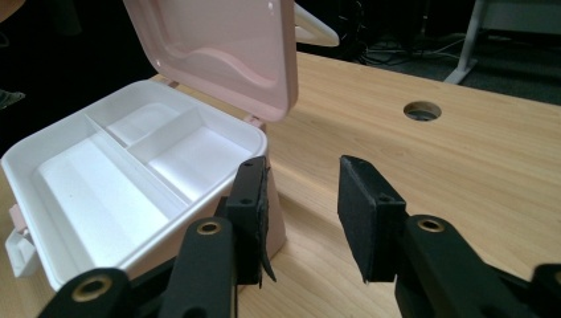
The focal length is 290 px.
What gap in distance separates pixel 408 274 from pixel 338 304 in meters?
0.201

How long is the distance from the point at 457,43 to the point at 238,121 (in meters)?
1.921

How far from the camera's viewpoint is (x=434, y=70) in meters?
1.578

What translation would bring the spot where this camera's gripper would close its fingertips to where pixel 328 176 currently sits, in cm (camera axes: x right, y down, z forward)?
(5.1, 1.2, 23.7)

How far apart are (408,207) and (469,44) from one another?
1525 millimetres

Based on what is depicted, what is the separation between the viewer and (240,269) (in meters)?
0.076

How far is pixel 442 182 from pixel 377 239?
0.935 feet

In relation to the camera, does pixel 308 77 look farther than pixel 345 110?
Yes

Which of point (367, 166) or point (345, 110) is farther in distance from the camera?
point (345, 110)

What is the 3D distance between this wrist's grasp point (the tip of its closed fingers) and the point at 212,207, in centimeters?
9.3

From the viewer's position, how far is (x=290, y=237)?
29.8 cm

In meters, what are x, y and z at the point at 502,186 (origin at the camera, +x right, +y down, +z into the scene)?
(0.234, 0.028, 0.298)

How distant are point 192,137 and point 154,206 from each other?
0.081 meters

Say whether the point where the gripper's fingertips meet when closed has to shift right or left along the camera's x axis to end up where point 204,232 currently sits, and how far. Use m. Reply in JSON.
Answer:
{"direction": "left", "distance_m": 0.027}

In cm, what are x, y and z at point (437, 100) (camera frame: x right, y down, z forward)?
(23.2, -8.8, 41.9)

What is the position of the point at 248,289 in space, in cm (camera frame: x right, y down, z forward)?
(-2.9, 12.1, 26.8)

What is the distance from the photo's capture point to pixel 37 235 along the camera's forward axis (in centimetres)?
18.0

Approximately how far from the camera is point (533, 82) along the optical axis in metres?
1.410

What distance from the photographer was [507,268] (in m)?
0.242

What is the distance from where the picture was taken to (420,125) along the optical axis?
387 mm

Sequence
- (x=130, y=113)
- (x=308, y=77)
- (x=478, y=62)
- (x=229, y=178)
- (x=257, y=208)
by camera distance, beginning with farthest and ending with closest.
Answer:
(x=478, y=62)
(x=308, y=77)
(x=130, y=113)
(x=229, y=178)
(x=257, y=208)

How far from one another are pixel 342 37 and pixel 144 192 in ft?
5.788

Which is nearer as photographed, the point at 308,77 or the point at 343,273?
the point at 343,273

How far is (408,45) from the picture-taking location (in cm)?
172.0

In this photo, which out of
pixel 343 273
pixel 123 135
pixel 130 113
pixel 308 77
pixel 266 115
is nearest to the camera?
pixel 266 115

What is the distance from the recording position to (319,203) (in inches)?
12.76

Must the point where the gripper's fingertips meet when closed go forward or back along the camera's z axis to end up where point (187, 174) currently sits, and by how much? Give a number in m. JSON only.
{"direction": "forward", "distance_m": 0.127}
